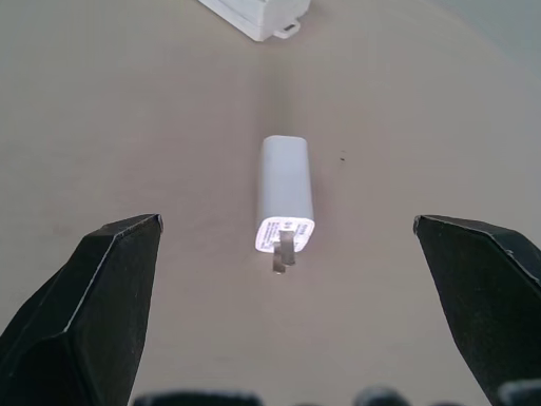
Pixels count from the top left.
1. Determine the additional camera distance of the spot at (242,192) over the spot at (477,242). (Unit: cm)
16.0
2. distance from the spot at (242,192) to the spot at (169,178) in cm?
4.2
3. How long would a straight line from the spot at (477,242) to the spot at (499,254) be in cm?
0.6
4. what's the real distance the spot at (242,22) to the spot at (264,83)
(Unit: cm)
5.1
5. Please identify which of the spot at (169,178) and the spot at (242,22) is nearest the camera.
spot at (169,178)
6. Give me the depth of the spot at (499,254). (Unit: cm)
7.4
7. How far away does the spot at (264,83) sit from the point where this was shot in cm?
28.3
